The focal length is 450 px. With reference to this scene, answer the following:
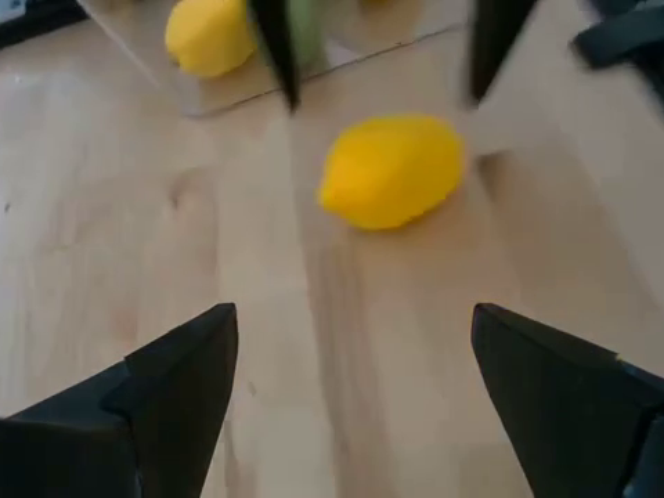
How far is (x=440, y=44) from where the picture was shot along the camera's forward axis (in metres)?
0.29

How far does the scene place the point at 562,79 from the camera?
25.4 cm

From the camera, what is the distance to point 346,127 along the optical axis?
0.27m

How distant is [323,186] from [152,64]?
149 mm

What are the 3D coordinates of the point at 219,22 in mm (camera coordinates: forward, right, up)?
(281, -71, 143)

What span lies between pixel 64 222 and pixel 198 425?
25.6 centimetres

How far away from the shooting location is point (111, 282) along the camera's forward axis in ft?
0.82

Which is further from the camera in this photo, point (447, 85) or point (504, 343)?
point (447, 85)

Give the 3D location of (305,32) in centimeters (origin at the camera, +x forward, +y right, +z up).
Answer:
(28.2, -1.7, 13.6)

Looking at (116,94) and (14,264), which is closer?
(14,264)

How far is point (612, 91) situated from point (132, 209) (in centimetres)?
28.2

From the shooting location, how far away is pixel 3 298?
26.3cm

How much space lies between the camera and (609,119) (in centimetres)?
23.4

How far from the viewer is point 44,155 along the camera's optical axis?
322 millimetres

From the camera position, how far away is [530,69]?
0.26 metres

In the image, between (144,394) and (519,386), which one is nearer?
(144,394)

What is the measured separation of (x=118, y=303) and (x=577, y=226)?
23.7 centimetres
